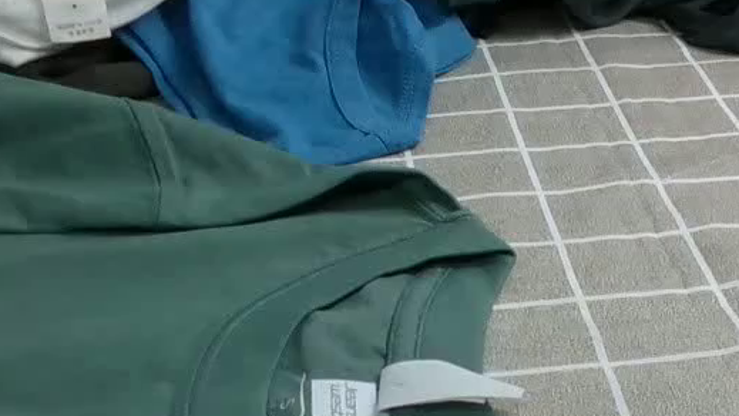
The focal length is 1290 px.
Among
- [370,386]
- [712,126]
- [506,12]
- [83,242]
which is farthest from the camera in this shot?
[506,12]

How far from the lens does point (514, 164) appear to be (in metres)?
0.549

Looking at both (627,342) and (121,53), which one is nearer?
(627,342)

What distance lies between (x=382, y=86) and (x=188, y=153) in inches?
4.18

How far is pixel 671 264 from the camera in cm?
47.1

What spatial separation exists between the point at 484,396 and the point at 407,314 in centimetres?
5.7

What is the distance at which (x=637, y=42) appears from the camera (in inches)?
26.19

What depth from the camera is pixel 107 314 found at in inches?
17.47

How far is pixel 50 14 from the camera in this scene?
0.576 metres

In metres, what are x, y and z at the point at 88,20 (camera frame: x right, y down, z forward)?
(-0.119, -0.079, 0.579)

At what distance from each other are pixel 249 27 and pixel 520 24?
173 mm

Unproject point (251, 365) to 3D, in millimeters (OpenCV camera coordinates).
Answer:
(-38, 50, 416)

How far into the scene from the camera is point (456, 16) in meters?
0.653

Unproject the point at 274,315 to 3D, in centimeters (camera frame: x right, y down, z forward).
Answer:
(-3.2, 3.6, 43.9)

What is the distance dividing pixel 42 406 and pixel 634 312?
19.6 cm

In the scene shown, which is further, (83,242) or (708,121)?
(708,121)

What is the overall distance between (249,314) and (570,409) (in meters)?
0.116

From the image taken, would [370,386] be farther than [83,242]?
No

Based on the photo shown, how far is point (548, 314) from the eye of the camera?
443 mm

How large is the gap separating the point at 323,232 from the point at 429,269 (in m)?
0.045

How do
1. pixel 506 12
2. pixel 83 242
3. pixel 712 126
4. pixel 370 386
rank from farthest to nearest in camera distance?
pixel 506 12 > pixel 712 126 > pixel 83 242 > pixel 370 386

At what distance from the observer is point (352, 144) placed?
1.809ft

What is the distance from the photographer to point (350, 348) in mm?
427
